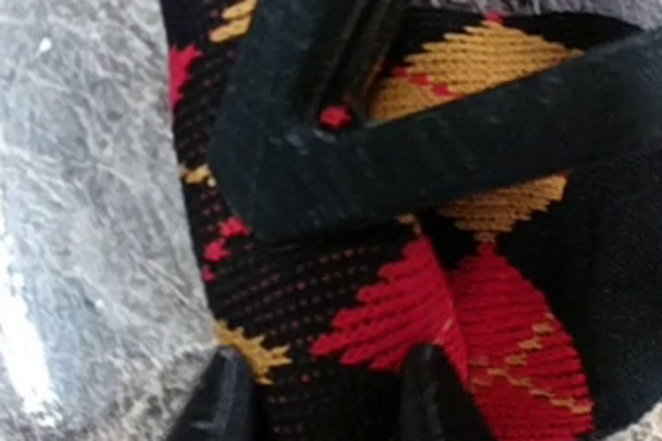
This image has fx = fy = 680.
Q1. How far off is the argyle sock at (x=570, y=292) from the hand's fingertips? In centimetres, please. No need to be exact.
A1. My estimate: 4cm.

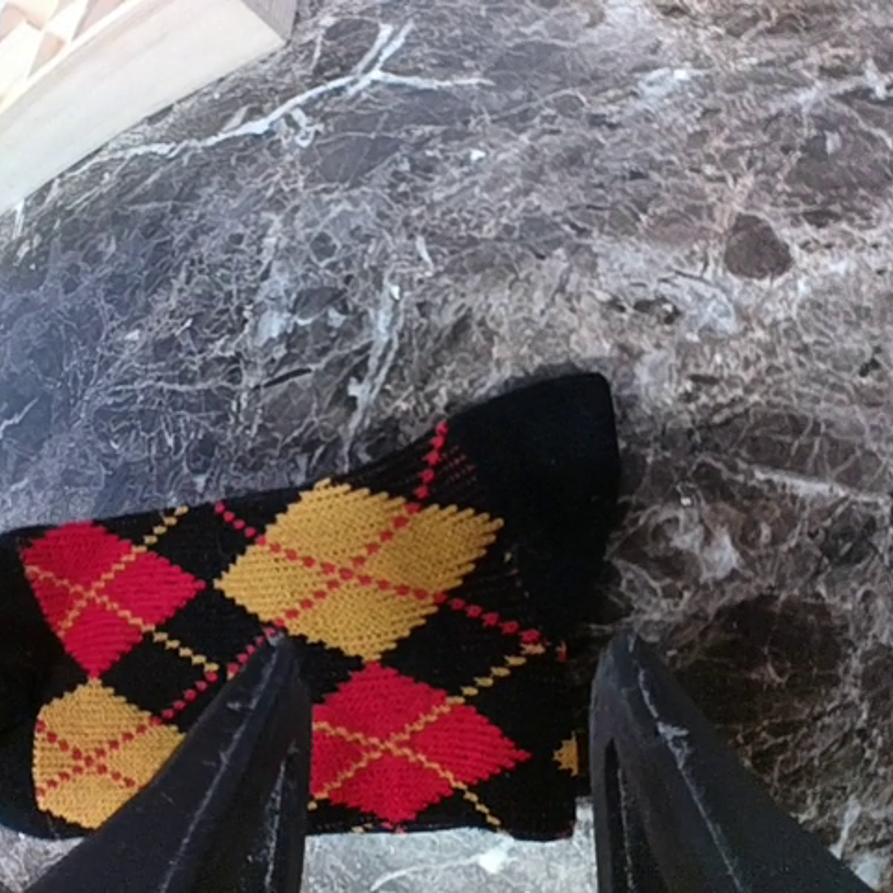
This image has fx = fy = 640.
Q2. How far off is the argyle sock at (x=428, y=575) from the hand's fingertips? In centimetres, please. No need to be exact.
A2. My estimate: 4cm.

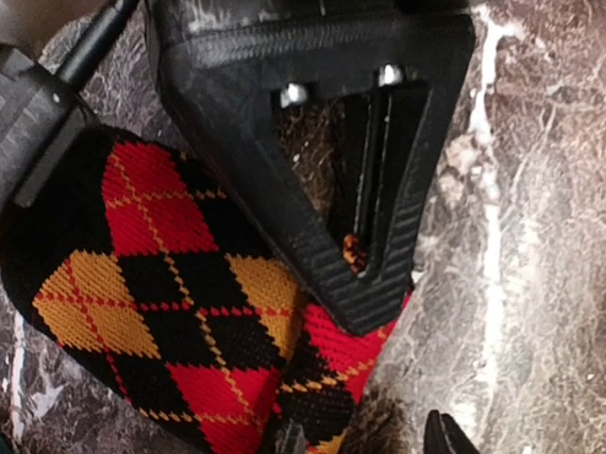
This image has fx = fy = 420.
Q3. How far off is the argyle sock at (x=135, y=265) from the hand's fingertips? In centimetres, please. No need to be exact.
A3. My estimate: 8cm.

